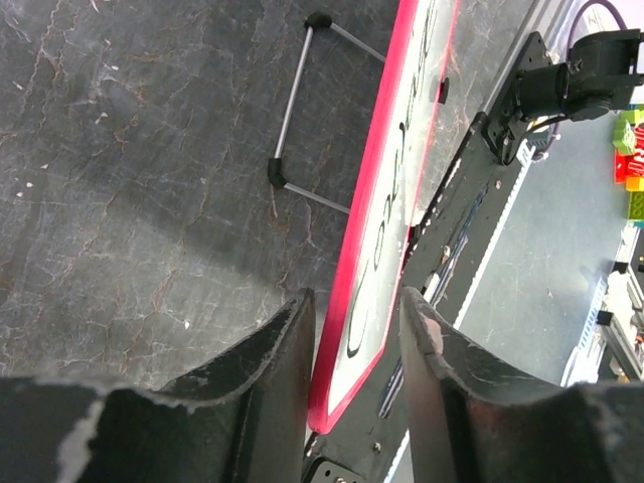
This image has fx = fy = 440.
[request] From the camera, how far is the spot at (374,23)?
(a) 417 mm
(b) 199 mm
[reply] a
[request] depth from camera for the spot at (342,99)
(a) 400 mm
(b) 635 mm
[reply] a
[request] Is the separation between the spot at (345,28) and the camera under 930 mm?
(a) Yes
(b) No
[reply] a
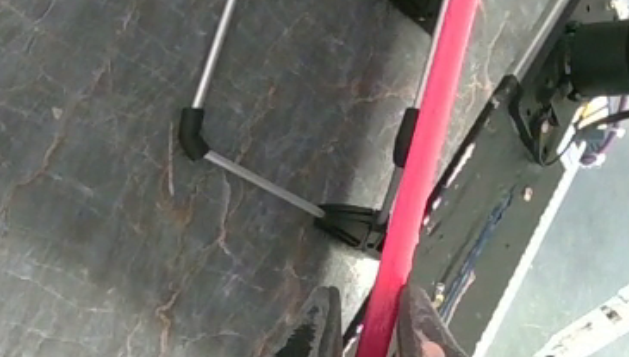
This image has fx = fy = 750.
[request] From the camera, how far is the spot at (133,350)?
(a) 824 mm
(b) 352 mm
(c) 538 mm
[reply] b
[request] depth from camera for the spot at (445,66)
(a) 290 mm
(b) 154 mm
(c) 82 mm
(d) 545 mm
[reply] b
[request] Is the separation between the spot at (52,131) and the camera under 130 mm?
(a) No
(b) Yes
[reply] a
